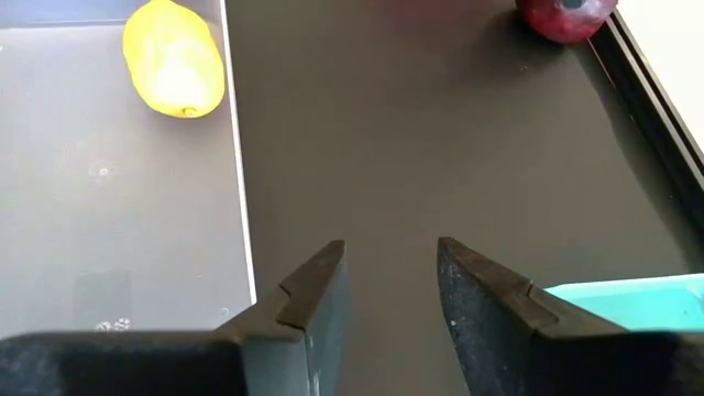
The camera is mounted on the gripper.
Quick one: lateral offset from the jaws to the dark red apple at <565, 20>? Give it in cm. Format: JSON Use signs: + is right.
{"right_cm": 16.6}
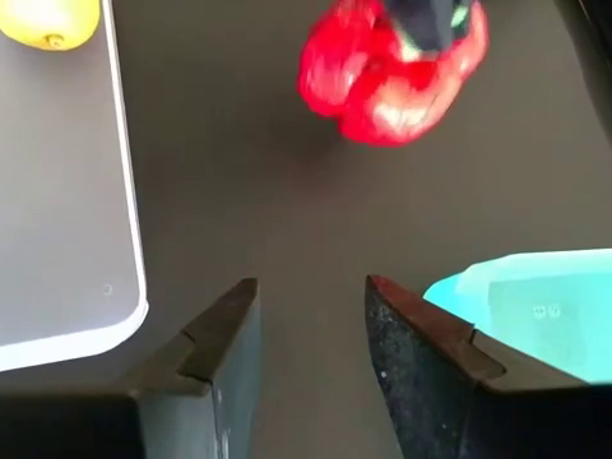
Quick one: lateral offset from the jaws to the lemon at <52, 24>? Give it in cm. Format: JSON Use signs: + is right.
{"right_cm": -11.1}
